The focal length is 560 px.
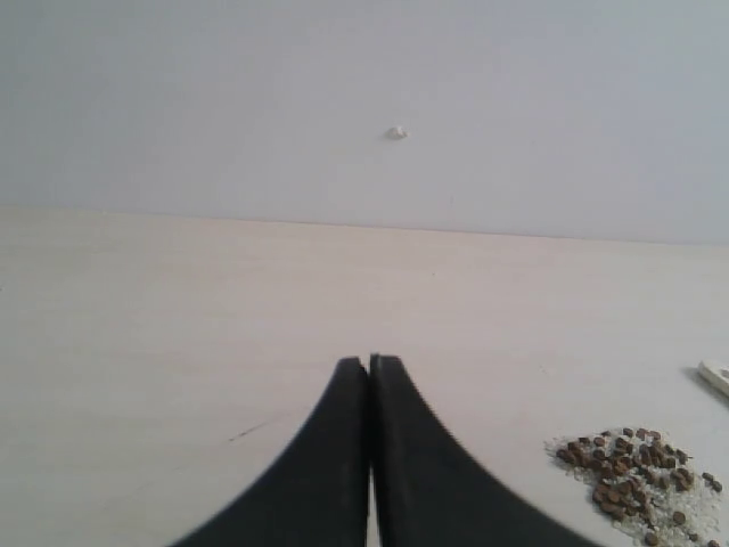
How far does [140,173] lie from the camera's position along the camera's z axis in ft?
2.207

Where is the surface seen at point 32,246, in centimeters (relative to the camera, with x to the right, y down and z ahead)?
(-34.3, -0.1, 58.9)

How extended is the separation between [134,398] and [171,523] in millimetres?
113

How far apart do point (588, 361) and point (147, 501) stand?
1.258ft

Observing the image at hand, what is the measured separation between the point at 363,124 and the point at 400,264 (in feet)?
0.585

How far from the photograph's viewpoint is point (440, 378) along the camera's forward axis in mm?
469

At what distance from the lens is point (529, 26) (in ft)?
2.148

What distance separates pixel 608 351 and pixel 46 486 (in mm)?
469

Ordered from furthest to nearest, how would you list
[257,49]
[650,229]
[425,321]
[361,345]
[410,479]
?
[650,229] > [257,49] > [425,321] > [361,345] > [410,479]

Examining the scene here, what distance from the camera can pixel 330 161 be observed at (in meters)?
0.700

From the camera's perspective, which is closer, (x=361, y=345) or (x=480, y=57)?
(x=361, y=345)

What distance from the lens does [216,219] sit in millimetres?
710

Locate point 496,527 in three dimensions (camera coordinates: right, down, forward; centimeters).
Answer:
(1.4, 3.0, 6.0)

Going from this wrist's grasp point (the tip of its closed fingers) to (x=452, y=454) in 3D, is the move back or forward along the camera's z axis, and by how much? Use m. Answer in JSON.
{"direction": "back", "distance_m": 0.041}

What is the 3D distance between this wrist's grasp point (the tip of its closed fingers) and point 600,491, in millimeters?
329

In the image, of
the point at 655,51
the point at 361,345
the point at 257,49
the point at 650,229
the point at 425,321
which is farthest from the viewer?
the point at 650,229

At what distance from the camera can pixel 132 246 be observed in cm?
61.5

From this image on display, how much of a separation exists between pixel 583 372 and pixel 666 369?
85 millimetres

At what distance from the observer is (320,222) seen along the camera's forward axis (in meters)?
0.737

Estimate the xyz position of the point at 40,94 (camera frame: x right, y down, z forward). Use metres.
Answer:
(-0.350, -0.168, 0.617)

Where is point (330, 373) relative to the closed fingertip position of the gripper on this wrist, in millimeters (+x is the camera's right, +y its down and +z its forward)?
(-28, 71, 340)

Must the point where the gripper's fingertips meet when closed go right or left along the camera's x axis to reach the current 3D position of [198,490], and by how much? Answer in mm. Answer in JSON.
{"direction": "left", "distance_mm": 102}

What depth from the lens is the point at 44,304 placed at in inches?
19.67

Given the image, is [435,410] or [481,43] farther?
[481,43]

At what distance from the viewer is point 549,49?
67.0 cm

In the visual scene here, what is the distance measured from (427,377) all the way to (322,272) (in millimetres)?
193

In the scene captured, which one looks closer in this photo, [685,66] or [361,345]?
[361,345]
